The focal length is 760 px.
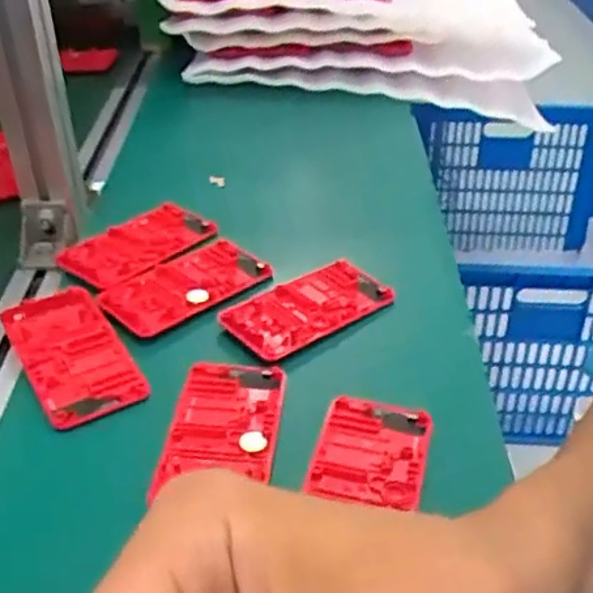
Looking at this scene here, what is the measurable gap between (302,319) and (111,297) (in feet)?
0.446

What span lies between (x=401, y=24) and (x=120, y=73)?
1.134 ft

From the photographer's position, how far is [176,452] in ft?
1.400

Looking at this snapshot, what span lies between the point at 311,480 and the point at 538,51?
0.665m

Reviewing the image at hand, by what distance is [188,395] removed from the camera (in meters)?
0.469

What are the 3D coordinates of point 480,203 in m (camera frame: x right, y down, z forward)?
(0.447, -0.227, 1.858)

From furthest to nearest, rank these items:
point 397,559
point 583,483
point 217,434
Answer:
point 217,434
point 583,483
point 397,559

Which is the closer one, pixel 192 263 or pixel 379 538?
pixel 379 538

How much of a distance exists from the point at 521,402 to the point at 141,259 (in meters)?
0.982

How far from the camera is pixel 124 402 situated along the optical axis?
0.464m

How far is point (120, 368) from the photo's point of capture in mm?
485

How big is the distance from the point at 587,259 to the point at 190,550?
5.634ft

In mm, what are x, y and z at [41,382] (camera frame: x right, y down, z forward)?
(-157, 53, 472)

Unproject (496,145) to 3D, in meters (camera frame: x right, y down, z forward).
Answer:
(0.468, -0.352, 1.782)

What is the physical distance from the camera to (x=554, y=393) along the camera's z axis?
1.369 meters

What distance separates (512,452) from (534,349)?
22.5 centimetres

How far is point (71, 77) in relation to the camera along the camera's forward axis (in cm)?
90.2

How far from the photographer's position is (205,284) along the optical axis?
559 millimetres

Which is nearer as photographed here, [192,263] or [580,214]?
[192,263]

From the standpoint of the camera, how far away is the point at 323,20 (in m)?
0.865

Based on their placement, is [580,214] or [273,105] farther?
[580,214]

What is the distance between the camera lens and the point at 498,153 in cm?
178.9

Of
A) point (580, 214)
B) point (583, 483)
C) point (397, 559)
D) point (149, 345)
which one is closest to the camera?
point (397, 559)
